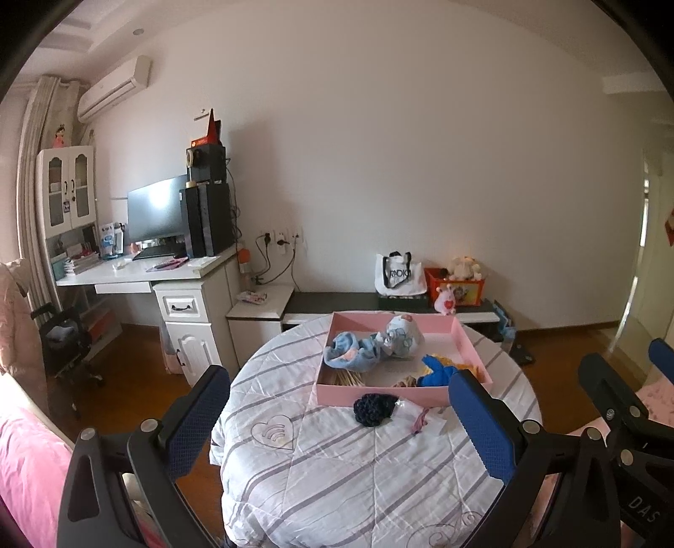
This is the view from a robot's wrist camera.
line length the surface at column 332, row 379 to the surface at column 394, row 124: 5 ft.
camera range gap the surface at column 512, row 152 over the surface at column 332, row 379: 3 ft.
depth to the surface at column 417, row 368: 2 ft.
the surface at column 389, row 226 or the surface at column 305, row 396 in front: The surface at column 305, row 396.
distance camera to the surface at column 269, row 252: 6 ft.
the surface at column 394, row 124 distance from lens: 4 ft.
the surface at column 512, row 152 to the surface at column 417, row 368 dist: 6 ft.
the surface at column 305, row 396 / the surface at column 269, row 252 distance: 4 ft.
